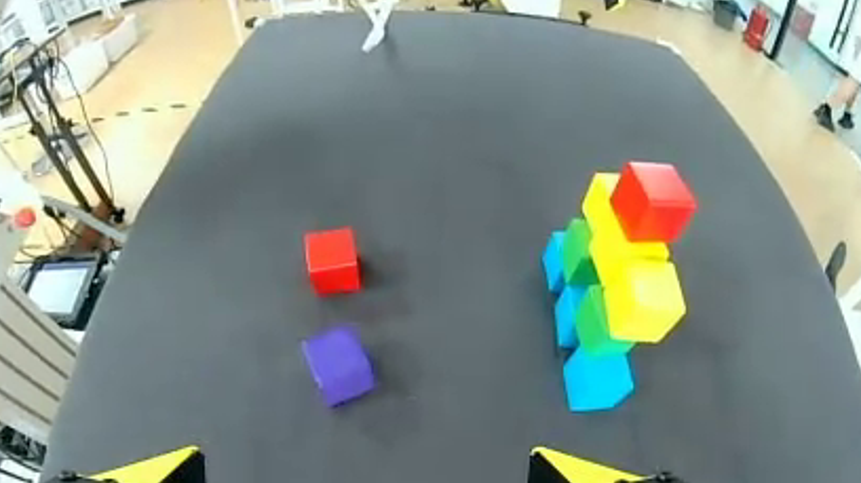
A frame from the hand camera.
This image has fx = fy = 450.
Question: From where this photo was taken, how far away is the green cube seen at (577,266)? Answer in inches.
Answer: ~9.5 inches.

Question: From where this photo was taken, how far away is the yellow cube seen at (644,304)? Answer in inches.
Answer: ~7.1 inches.

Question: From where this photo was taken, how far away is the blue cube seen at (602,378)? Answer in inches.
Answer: ~8.7 inches.

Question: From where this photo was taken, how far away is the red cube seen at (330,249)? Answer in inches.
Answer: ~10.9 inches.

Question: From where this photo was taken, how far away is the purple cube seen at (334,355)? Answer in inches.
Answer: ~9.2 inches.

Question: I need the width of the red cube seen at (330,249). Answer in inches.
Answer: ~1.2 inches.

